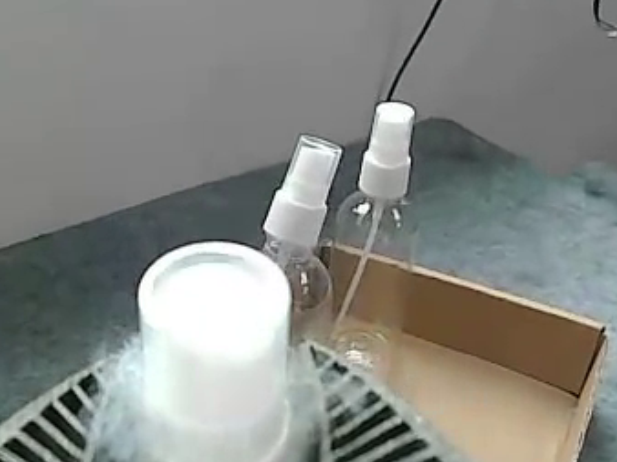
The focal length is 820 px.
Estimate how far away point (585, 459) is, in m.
0.390
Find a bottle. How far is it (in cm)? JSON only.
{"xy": [371, 225], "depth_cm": 39.9}
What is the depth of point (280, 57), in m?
0.613
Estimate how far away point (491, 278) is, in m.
0.526
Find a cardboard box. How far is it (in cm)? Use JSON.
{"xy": [501, 367], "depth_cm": 44.2}
